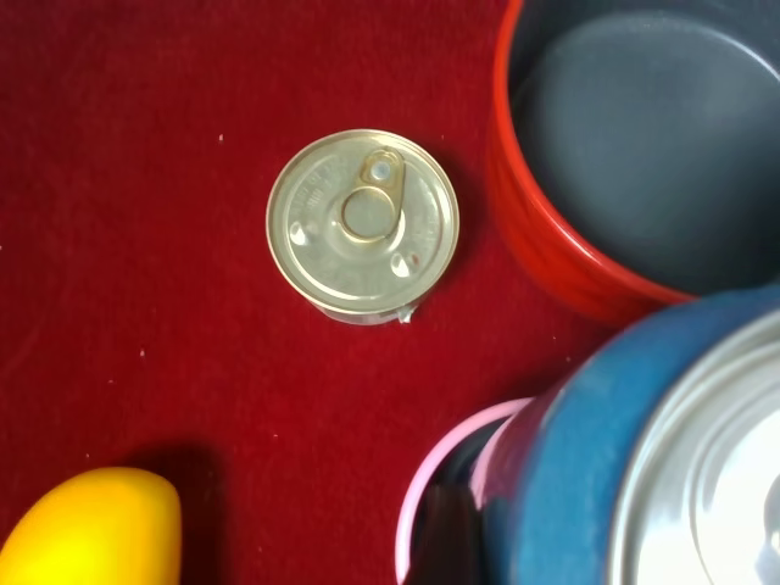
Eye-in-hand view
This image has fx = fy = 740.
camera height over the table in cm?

approx. 27.4 centimetres

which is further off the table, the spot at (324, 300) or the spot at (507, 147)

the spot at (507, 147)

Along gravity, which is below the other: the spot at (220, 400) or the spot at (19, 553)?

the spot at (220, 400)

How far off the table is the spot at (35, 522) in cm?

approx. 4.0 centimetres

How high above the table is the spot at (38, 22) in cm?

approx. 0.0 centimetres

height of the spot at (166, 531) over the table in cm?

approx. 3.5 centimetres

